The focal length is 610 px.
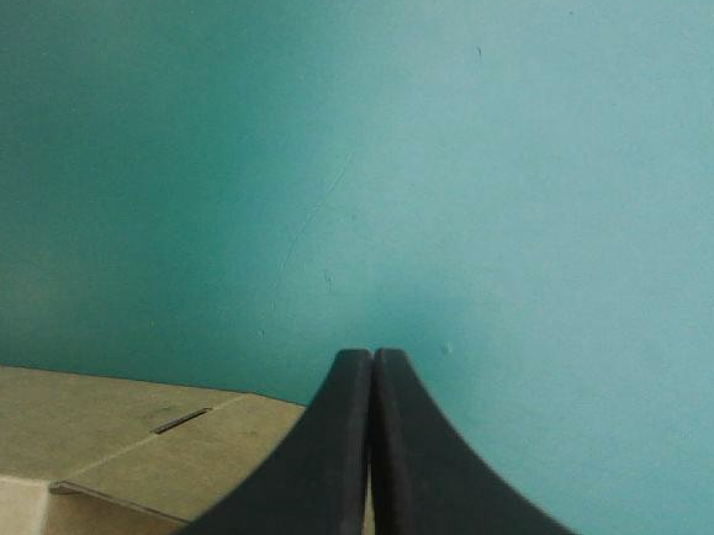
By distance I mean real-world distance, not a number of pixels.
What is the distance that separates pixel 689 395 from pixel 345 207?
0.202m

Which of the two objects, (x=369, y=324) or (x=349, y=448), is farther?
(x=369, y=324)

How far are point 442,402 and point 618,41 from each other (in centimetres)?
21.9

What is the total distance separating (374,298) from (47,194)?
198mm

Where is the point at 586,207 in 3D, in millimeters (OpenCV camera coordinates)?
(123, -32, 325)

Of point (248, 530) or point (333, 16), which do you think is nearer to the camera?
point (248, 530)

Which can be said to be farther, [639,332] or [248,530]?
[639,332]

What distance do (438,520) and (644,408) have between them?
0.941ft

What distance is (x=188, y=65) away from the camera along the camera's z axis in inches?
13.85

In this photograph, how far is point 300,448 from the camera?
8.5 cm

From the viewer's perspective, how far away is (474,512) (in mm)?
70

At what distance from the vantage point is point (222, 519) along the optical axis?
6.7cm

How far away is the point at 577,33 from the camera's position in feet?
1.087

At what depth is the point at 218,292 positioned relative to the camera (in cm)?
34.2

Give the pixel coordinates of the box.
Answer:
[117, 448]

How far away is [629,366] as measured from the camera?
31.8 cm

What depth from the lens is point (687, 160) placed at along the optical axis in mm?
321

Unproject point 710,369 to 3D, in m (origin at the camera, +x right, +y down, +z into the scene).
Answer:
(0.180, 0.051, 0.314)
